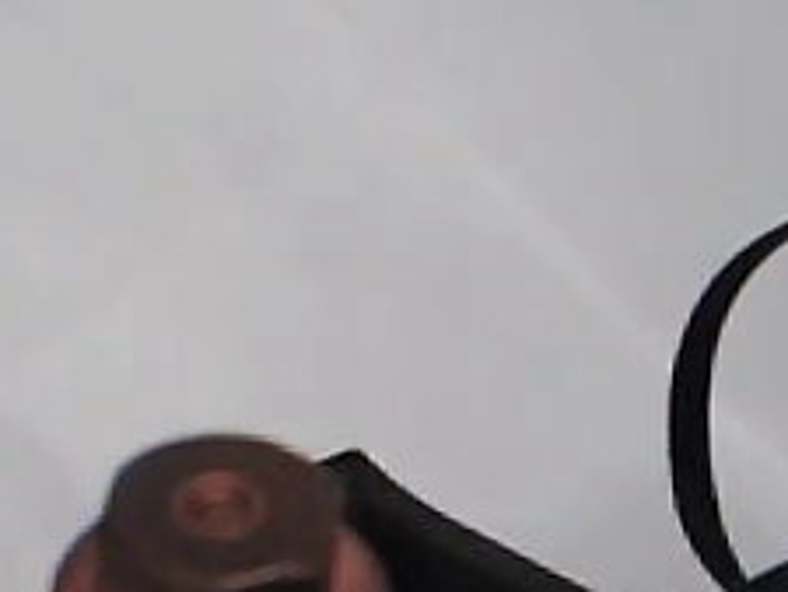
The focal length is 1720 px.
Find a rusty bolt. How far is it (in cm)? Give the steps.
Position in the image: (215, 534)
Opposite edges: (96, 551), (337, 551)
Size in the image = 337 - 96 = 241 px
Actual size ≈ 1.3 cm
Depth = focal length · actual size / size in the image = 1720 · 1.3 / 241 = 9.3 cm
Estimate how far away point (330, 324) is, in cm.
62.6
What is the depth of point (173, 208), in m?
0.61
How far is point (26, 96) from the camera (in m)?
0.60
